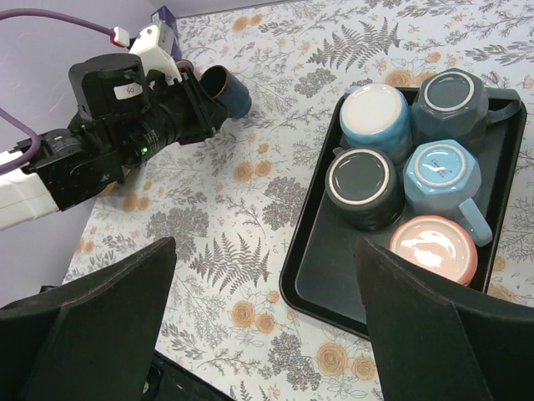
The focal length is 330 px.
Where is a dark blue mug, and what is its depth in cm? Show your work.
Pixel: (221, 85)
Opposite edges: (207, 69), (248, 112)
Span in the image = sqrt((248 - 207)**2 + (112 - 69)**2) = 59 px
Physical span ~ 9.9 cm
Depth = focal length * physical span / span in the image = 330 * 9.9 / 59 = 55.4 cm
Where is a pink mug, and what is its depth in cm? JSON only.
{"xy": [432, 242], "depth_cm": 32.9}
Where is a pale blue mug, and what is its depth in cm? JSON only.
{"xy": [442, 171], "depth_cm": 32.4}
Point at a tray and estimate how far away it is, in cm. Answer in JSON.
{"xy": [318, 276], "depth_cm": 46.2}
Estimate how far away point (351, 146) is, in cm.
43.4
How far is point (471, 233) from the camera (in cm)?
34.8
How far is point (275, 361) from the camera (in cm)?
45.6
